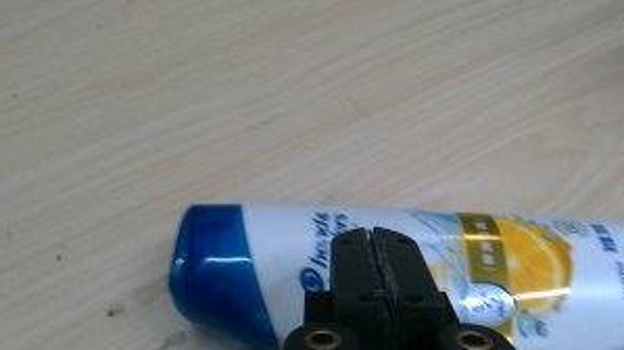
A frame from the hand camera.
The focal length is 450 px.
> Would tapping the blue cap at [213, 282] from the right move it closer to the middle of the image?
no
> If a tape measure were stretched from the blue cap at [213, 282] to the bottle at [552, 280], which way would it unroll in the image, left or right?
right
